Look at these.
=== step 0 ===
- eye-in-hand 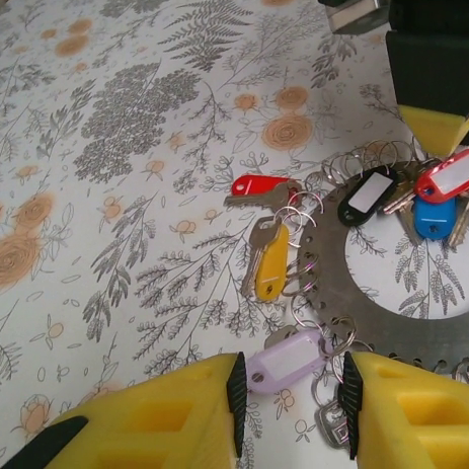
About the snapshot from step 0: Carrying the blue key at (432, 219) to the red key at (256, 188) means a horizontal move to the left in the frame.
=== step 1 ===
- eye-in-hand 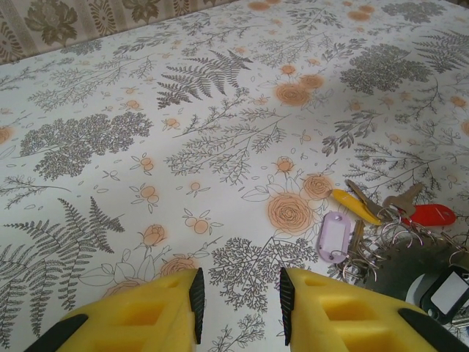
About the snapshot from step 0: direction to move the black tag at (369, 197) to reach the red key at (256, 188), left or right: left
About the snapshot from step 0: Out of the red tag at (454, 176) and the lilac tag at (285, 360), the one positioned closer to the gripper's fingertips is the lilac tag.
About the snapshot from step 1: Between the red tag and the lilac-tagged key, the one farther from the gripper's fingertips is the red tag.
